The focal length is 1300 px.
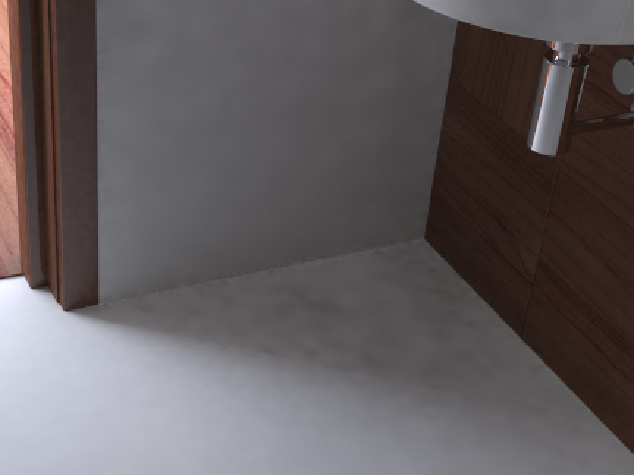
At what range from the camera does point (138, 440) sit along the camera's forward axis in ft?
5.97

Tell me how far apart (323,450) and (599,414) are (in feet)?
1.40

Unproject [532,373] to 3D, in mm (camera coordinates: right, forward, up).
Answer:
(333, 2030, -211)

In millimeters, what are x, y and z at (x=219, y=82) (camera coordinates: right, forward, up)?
(-148, 1968, 234)

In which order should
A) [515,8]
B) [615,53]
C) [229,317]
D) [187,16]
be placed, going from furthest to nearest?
[229,317] > [187,16] > [615,53] > [515,8]

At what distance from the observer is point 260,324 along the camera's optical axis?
2075 millimetres

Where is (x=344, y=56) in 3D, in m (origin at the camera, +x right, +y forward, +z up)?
(0.04, 2.05, 0.28)

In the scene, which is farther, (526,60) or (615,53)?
(526,60)

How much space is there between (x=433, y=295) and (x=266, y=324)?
300mm

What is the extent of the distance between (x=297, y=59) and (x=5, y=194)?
2.15 feet

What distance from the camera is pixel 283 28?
6.46 ft

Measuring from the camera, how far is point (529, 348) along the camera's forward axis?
6.84ft

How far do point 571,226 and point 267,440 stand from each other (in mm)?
545

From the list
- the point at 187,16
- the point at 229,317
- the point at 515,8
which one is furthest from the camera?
the point at 229,317

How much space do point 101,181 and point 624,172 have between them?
76 cm

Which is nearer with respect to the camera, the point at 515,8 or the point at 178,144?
the point at 515,8

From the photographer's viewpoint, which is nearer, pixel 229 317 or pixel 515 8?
pixel 515 8

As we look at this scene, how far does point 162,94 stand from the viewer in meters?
1.93

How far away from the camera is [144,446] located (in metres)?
1.81

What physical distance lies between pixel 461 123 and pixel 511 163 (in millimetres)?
148

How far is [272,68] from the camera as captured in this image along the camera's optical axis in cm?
200

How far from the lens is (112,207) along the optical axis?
1998 mm

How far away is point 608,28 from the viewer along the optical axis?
4.42ft
